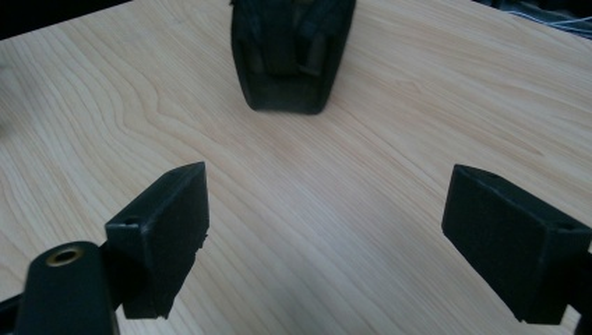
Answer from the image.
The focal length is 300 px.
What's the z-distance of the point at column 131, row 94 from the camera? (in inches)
9.5
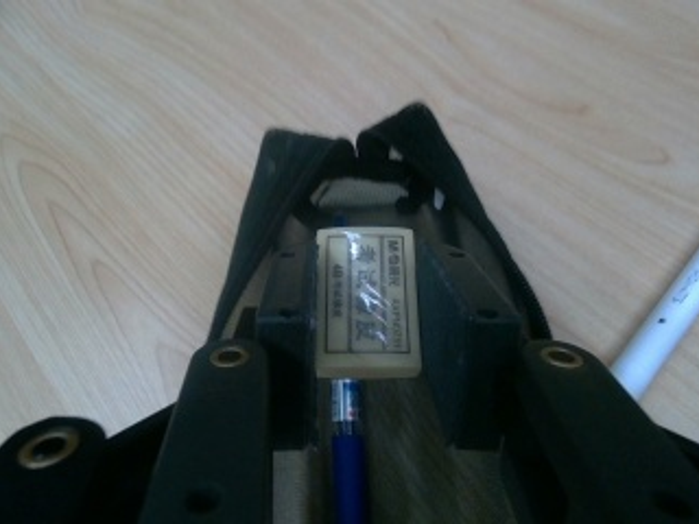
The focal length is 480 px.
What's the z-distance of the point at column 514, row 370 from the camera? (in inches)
3.0
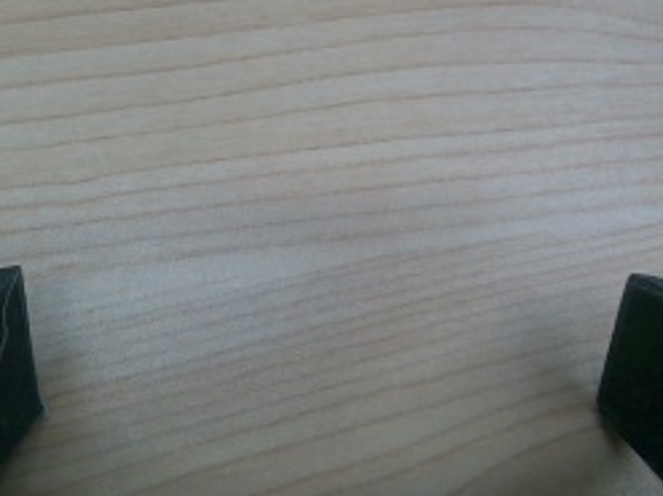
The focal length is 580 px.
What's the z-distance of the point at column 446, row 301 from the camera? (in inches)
4.3
